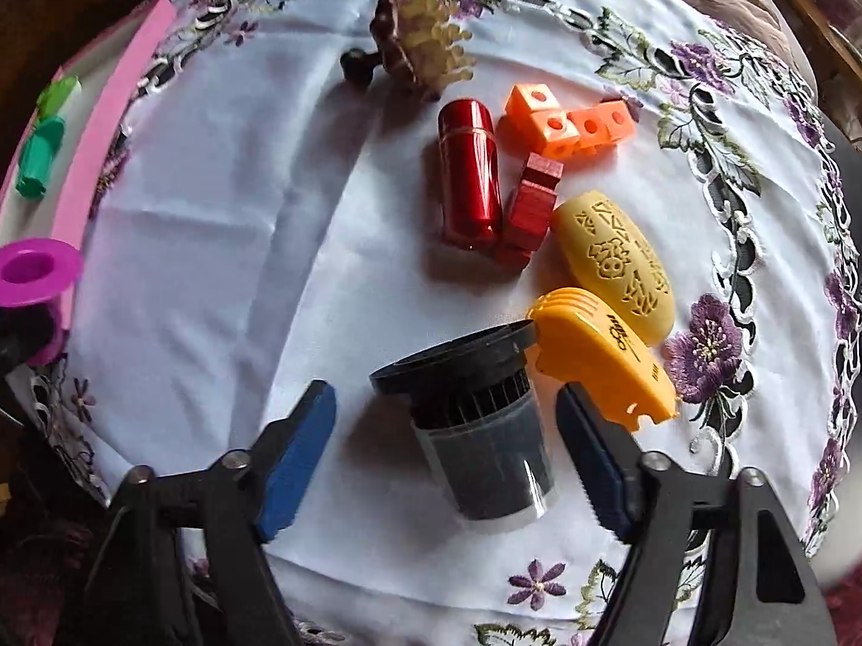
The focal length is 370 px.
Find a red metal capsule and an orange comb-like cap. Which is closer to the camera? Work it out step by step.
Red metal capsule: pixel (468, 173), depth ≈ 14.7 cm
Orange comb-like cap: pixel (602, 365), depth ≈ 11.9 cm
Comparison: 11.9 < 14.7
Answer: orange comb-like cap
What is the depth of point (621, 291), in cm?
13.4
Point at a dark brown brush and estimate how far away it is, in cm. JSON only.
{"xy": [411, 42], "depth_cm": 13.8}
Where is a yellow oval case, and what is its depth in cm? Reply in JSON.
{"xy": [615, 258], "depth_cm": 13.6}
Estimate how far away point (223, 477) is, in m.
0.064
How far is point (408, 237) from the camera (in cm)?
16.1
